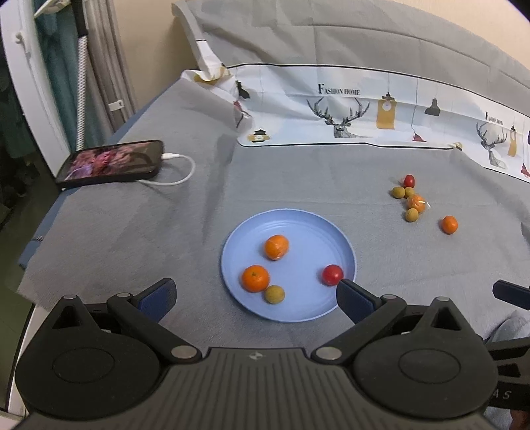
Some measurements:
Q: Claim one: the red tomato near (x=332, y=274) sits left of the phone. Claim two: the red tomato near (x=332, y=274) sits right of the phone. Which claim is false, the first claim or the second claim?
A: the first claim
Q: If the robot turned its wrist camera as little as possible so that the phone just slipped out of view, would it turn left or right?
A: right
